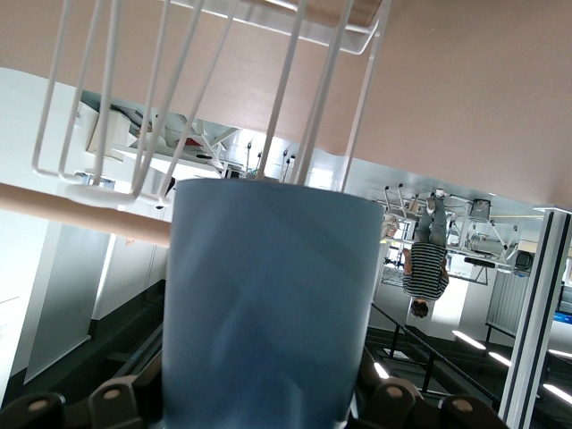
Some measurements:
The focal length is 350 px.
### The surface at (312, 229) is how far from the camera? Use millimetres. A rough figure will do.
97

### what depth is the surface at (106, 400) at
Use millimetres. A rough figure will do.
105

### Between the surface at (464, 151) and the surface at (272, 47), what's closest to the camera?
surface at (272, 47)

